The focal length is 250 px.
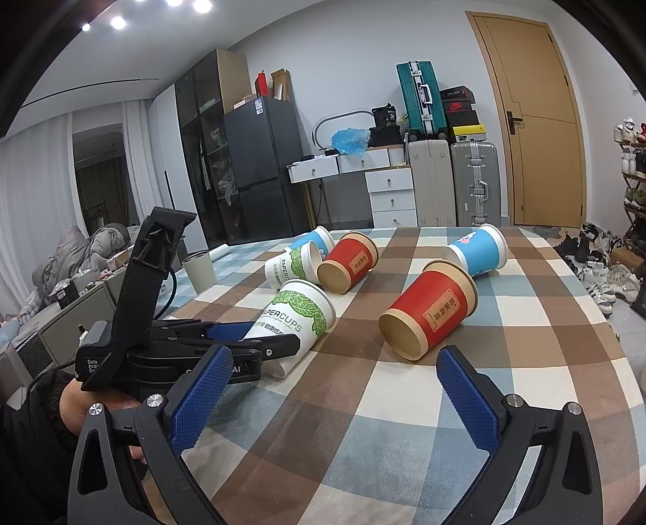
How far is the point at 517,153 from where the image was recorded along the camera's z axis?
165.9 cm

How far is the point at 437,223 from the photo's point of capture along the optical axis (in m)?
1.779

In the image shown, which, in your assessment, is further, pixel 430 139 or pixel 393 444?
pixel 430 139

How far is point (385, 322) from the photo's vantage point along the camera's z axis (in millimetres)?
231

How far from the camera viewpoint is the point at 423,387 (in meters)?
0.193

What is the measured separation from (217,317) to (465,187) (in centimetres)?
180.2

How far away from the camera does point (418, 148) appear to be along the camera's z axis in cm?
157.6

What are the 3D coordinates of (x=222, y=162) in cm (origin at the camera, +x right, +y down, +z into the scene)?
(-125.4, -131.5, 236.2)

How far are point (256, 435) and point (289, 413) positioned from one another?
3.7 centimetres

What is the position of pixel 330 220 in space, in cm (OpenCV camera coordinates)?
(-3.0, -63.1, 263.7)

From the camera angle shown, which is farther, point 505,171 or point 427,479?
point 505,171

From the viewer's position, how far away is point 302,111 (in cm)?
219.2

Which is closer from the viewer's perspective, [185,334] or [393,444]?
[393,444]

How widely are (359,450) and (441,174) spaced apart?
6.126 ft

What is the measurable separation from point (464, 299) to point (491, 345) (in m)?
0.061

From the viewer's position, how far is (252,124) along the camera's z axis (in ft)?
6.283

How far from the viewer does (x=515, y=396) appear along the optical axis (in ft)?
0.204
